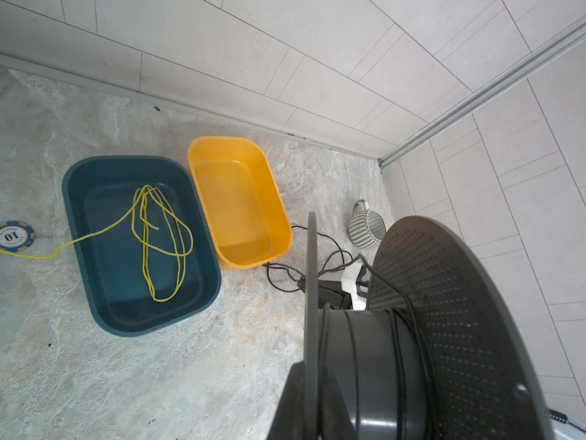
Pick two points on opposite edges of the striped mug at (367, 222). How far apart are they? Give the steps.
Actual size ≈ 10.5 cm
Edges: (351, 240), (377, 213)
Size in pixels = √((377 − 351)² + (240 − 213)²) = 37 px
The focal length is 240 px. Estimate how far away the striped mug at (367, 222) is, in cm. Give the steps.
Depth = focal length × actual size ÷ size in pixels = 240 × 10.5 ÷ 37 = 68.1 cm
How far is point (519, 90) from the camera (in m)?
0.658
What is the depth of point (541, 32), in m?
0.571
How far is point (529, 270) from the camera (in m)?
0.652
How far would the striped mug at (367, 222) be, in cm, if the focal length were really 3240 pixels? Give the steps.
Depth = focal length × actual size ÷ size in pixels = 3240 × 10.5 ÷ 37 = 919.5 cm
